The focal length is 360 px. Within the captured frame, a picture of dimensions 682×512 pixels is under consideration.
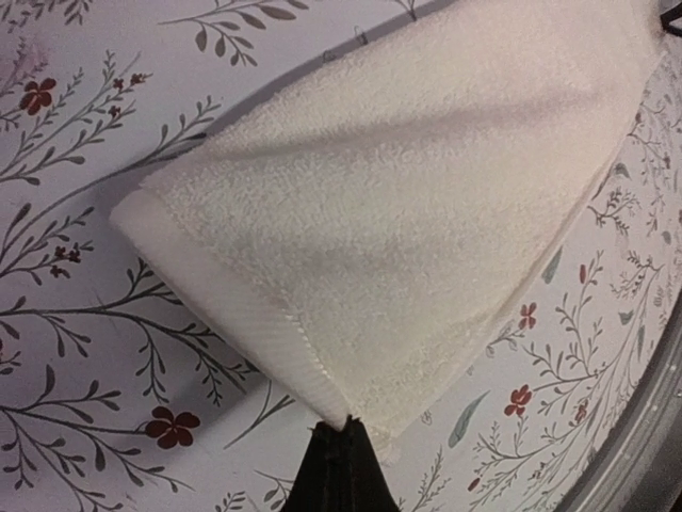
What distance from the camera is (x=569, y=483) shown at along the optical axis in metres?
0.194

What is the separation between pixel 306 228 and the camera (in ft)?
0.385

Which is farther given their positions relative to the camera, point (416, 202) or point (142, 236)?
point (416, 202)

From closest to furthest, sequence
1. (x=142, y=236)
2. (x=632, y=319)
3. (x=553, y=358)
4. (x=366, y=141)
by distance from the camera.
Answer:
1. (x=142, y=236)
2. (x=366, y=141)
3. (x=553, y=358)
4. (x=632, y=319)

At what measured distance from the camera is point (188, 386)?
111 mm

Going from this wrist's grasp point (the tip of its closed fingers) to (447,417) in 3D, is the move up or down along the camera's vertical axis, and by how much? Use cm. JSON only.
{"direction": "down", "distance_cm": 2.3}

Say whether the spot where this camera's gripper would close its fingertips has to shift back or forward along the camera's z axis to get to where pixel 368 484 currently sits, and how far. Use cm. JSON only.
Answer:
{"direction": "back", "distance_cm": 3.2}

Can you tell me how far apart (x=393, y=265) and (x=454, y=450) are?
0.099 m

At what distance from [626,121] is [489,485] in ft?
0.853

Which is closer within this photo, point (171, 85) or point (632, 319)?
point (171, 85)

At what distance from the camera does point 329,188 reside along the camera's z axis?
119mm

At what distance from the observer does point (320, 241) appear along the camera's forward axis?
12.0 centimetres

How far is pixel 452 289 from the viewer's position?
140mm

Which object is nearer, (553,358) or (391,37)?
(391,37)

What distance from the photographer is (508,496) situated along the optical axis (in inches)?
6.65

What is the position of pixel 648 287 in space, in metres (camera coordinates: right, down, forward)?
(0.250, 0.029, 0.218)

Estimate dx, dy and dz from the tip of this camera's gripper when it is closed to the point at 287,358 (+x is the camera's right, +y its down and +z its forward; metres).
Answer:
(-0.017, -0.017, 0.020)

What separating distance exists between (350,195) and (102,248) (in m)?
0.084

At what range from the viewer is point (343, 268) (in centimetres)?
12.4

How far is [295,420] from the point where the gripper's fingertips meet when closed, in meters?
0.036

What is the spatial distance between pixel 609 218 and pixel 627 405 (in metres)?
0.166

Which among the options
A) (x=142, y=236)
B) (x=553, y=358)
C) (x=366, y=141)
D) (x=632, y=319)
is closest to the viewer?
(x=142, y=236)

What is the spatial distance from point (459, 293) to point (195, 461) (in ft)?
0.399

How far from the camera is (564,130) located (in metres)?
0.160

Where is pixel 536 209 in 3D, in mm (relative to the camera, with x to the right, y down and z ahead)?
(96, -20, 157)

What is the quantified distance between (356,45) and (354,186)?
0.195 feet

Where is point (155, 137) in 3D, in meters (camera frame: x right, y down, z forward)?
(-0.060, -0.037, 0.105)
